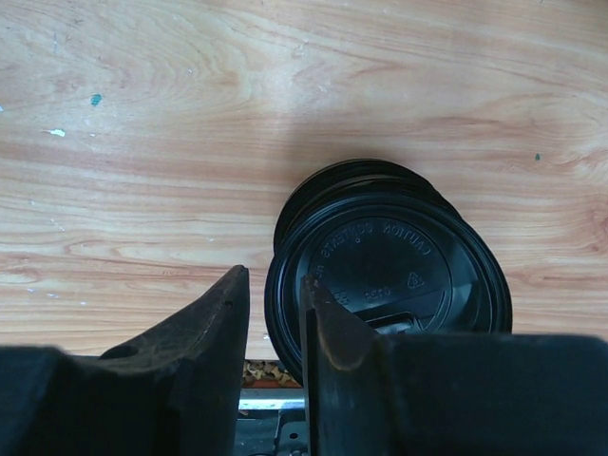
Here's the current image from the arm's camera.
Q: For this image, is the camera closer to point (413, 278) or not, when compared with point (103, 311)? Reply YES or NO.
A: YES
Q: Point (176, 63) and point (460, 97): which of them is farther from the lens?
A: I'd go with point (460, 97).
Q: Any idea how far point (413, 278) is from point (520, 75) (cm)? Round it.
A: ~13 centimetres
Q: Give me the range from the camera to point (520, 75). I need it in cm. Round it.
A: Around 21 centimetres.
